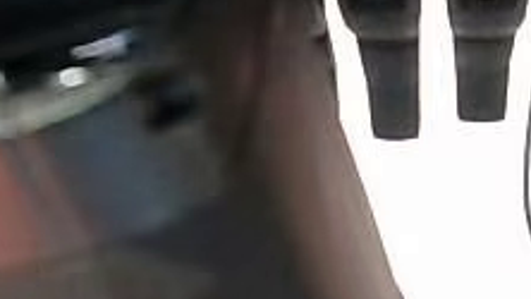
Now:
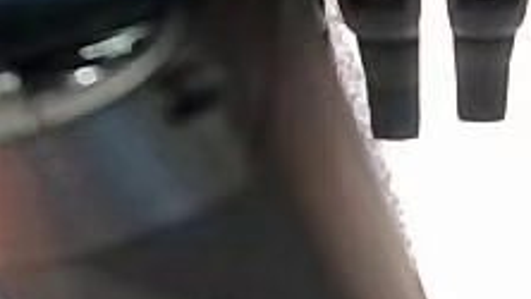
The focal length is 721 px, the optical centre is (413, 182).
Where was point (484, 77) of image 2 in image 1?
on the gripper
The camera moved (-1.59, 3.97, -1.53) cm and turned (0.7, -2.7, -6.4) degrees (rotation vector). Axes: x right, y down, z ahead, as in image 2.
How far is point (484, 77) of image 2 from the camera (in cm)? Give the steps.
Match in image 1: it moves with the camera, so can't triangulate
Depth by eye ≈ 14.0 cm
